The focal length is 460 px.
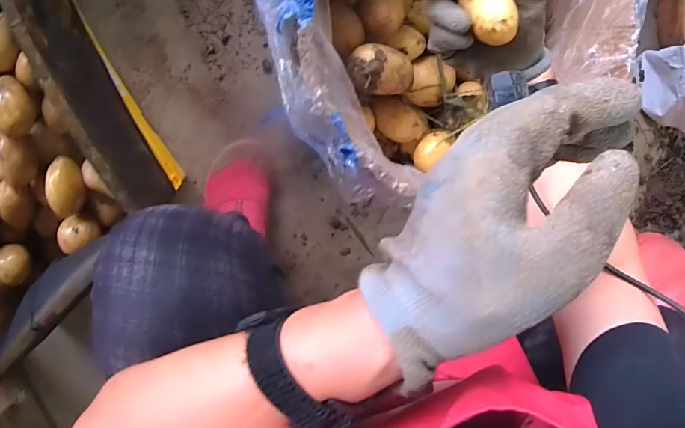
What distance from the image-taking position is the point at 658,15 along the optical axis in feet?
2.242

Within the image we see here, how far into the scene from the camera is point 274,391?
0.200 meters

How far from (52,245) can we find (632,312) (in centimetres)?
67.8

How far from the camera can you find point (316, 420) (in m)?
0.204

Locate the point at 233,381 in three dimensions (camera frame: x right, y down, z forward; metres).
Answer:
(-0.054, 0.078, 0.204)

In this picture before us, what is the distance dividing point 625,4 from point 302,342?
519 millimetres

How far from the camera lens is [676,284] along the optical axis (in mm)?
678

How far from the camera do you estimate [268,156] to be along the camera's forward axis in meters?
0.674

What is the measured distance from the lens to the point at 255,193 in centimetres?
65.7

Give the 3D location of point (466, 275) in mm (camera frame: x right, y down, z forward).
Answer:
(45, 23, 166)

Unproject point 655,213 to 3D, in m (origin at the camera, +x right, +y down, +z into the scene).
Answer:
(0.670, 0.014, 0.832)

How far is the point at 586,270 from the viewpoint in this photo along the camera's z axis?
0.158m

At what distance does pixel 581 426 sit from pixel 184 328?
219mm

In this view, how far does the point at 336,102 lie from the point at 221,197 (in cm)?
29.4

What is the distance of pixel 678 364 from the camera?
0.240 m

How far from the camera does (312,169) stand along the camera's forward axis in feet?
2.259
